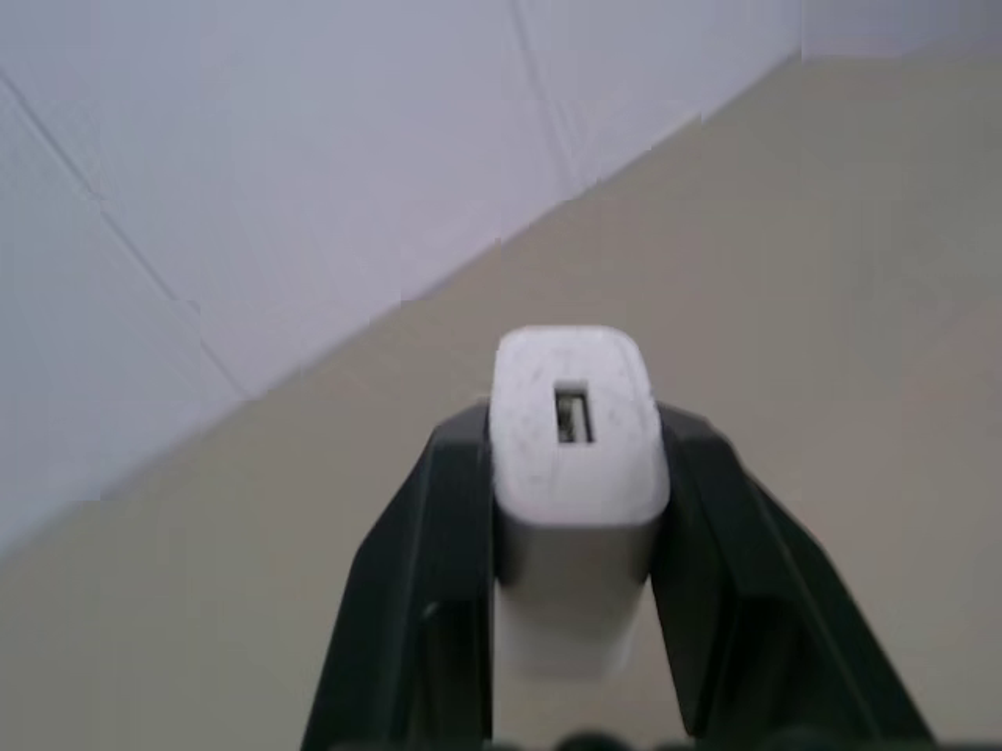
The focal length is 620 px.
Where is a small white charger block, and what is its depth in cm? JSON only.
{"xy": [575, 423], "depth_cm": 8.6}
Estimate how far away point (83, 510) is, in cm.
52.9
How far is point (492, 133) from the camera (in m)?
0.625
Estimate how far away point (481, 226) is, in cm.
65.2
